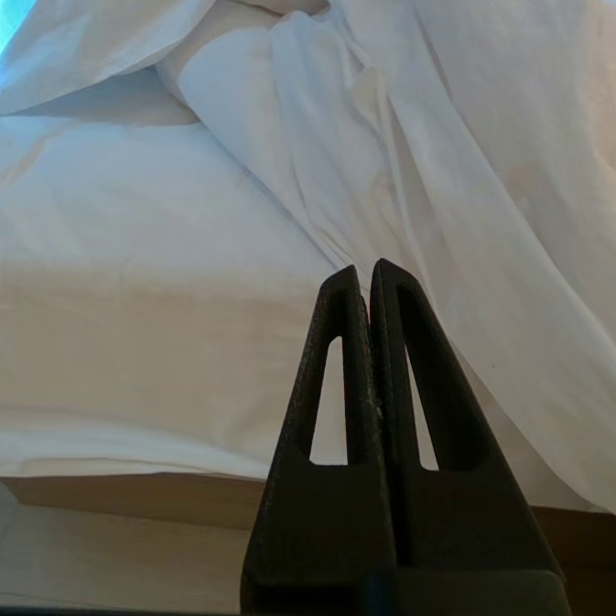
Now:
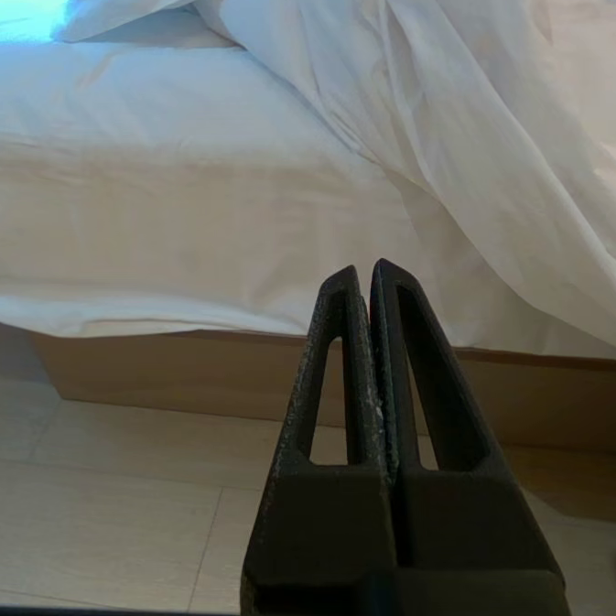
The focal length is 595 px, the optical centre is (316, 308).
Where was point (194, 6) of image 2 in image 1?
[152, 68]
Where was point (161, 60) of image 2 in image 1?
[106, 145]
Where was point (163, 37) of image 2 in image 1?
[113, 109]
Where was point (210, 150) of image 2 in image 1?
[163, 274]
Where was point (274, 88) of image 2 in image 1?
[244, 190]
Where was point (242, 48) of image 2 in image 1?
[206, 129]
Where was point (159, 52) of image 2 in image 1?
[105, 133]
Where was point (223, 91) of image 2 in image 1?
[180, 193]
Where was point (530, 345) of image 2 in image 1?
[576, 503]
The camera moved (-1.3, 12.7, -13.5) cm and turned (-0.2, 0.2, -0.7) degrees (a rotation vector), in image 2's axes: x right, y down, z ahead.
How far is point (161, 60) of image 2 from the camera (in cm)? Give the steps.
Match in image 1: (106, 145)
Lens distortion: small
Without the rotation = (106, 145) rotated by (0.2, -0.2, 0.7) degrees = (105, 140)
Disparity in y = 140 - 60 = 80 px
Pixels from centre = 140 - 308 = -168 px
Depth = (focal length * move down - pixels from centre * move ahead) / disparity = (595 * 12.7 - (-168) * (-13.5)) / 80 = (7556.5 - 2268) / 80 = 5288.5 / 80 = 66.1 cm
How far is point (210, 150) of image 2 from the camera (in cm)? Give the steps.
Match in image 1: (163, 274)
Lens distortion: small
Without the rotation = (163, 274) rotated by (0.2, -0.2, 0.7) degrees = (161, 270)
Disparity in y = 270 - 150 = 120 px
Pixels from centre = 270 - 308 = -38 px
Depth = (focal length * move down - pixels from centre * move ahead) / disparity = (595 * 12.7 - (-38) * (-13.5)) / 120 = (7556.5 - 513) / 120 = 7043.5 / 120 = 58.7 cm
